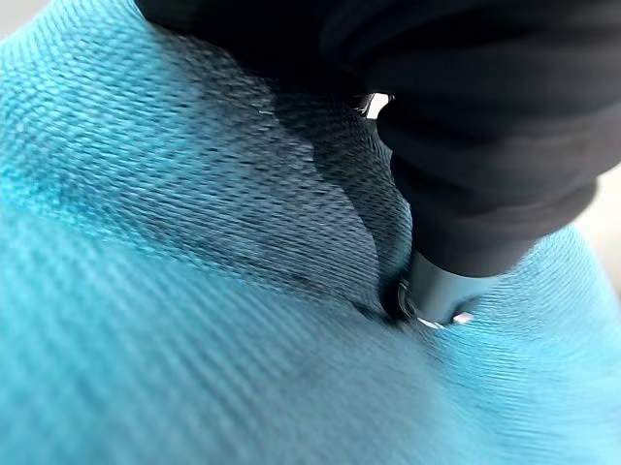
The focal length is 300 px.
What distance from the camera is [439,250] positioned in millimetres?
74

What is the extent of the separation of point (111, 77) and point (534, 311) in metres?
0.14

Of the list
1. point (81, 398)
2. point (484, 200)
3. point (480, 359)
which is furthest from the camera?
point (480, 359)

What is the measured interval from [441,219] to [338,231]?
0.077ft

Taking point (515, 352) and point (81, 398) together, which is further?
point (515, 352)

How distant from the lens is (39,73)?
0.214 feet

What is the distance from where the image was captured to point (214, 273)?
6.9cm

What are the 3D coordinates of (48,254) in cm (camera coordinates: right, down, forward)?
(-4.7, 0.1, 5.3)

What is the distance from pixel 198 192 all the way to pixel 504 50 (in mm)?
59

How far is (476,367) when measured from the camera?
97 millimetres

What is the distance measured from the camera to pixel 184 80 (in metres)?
0.07

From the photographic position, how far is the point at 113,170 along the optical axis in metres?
0.07

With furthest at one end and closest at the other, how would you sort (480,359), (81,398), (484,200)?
(480,359) > (484,200) > (81,398)

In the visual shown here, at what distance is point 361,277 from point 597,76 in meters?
0.06

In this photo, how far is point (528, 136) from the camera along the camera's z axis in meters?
0.05

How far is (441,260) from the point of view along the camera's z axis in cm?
7.4

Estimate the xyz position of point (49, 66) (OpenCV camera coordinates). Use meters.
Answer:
(-0.058, -0.040, 0.066)

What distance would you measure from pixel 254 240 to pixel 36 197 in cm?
4.4

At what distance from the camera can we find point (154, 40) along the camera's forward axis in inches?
2.79

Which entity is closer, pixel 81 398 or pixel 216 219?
pixel 81 398

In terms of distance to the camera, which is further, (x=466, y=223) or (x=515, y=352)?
(x=515, y=352)

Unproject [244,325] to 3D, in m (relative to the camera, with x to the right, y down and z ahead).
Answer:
(-0.015, 0.015, 0.061)
